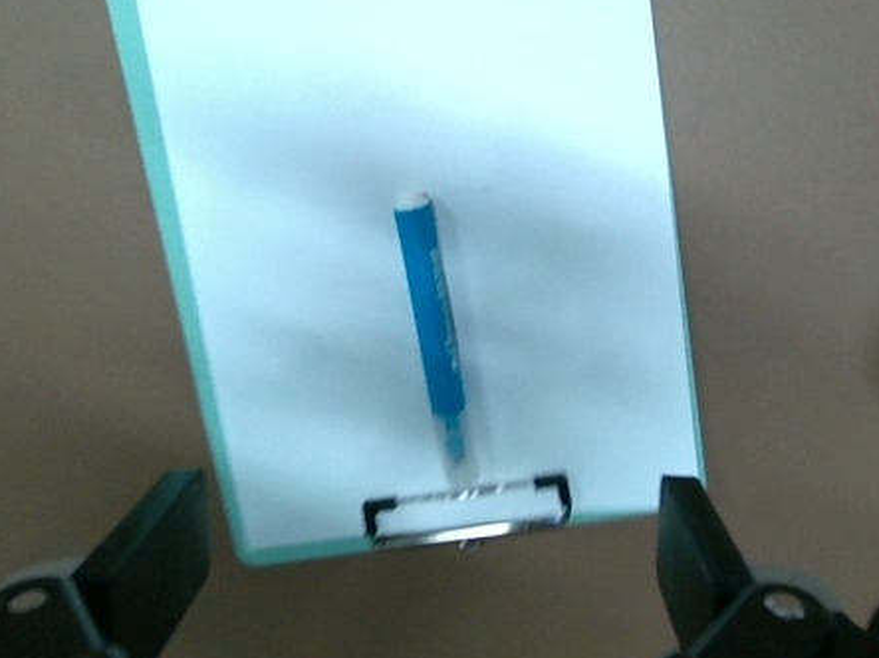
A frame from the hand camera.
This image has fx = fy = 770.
end effector tip to the marker at (431, 333) distance (cm):
16.7
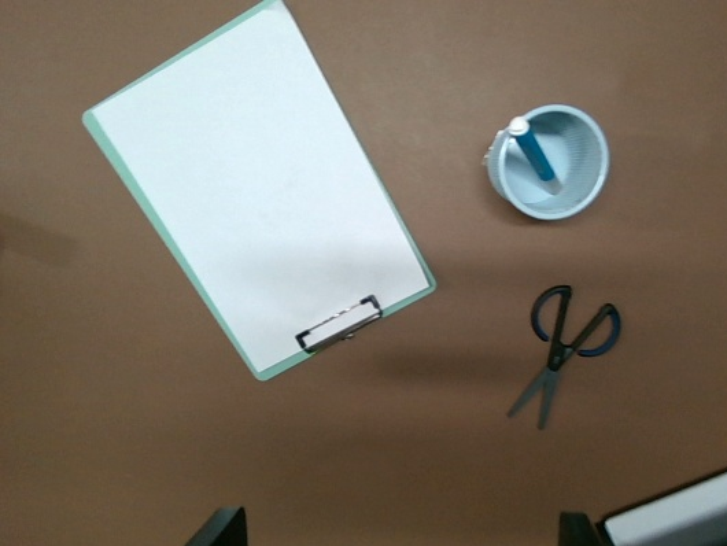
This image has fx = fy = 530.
end effector tip to the blue marker at (531, 151) distance (cm):
35.6
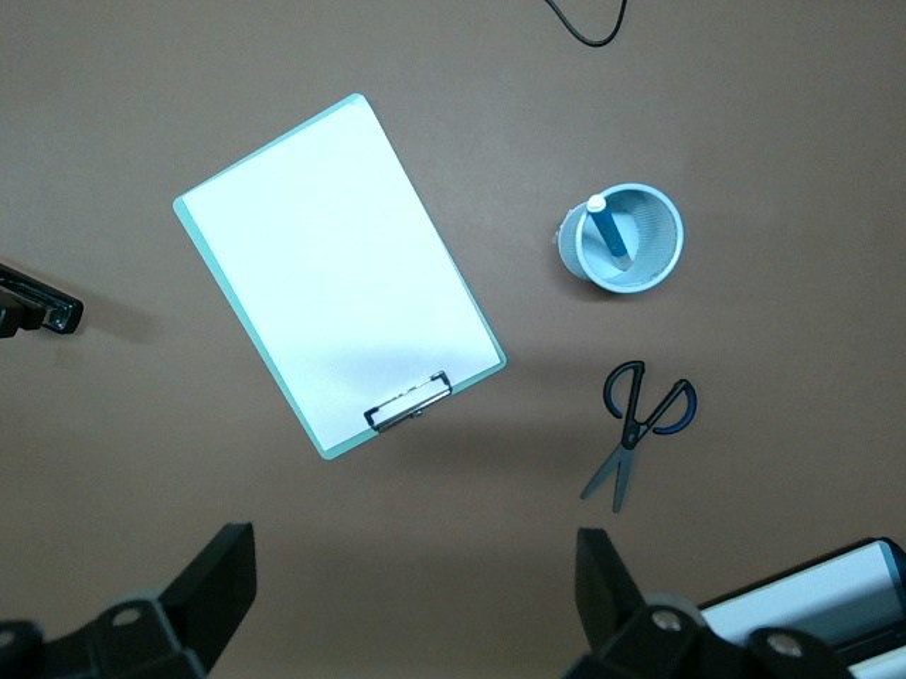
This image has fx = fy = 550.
end effector tip to the blue marker at (609, 235) distance (cm):
37.9
